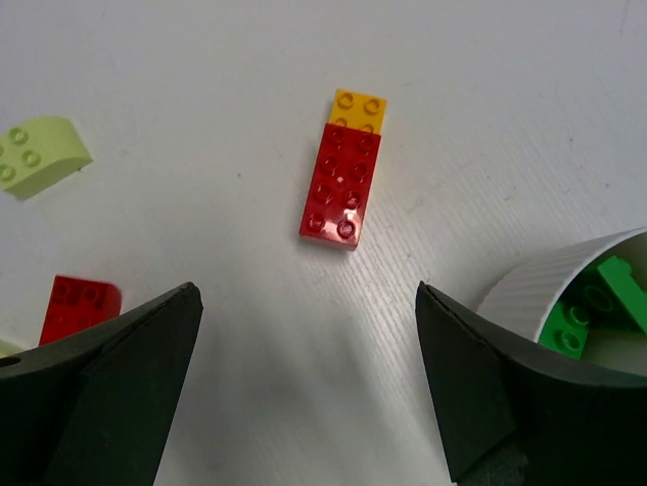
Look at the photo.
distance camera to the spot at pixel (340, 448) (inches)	9.0
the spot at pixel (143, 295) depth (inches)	9.4
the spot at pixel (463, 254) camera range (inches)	9.8
